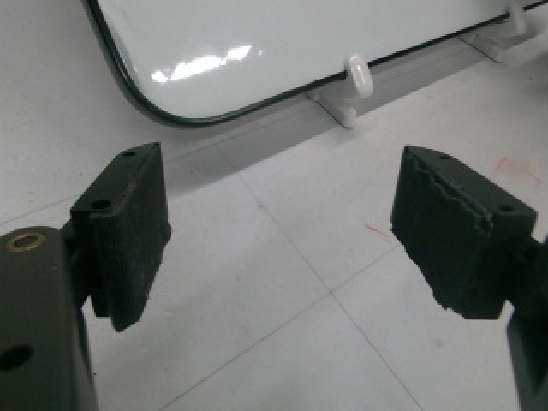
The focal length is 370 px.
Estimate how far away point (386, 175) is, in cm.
19.9
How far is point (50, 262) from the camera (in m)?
0.068
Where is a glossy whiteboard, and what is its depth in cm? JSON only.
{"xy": [214, 55], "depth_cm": 15.5}
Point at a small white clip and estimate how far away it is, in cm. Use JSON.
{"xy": [338, 95], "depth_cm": 20.4}
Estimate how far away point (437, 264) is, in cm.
9.2
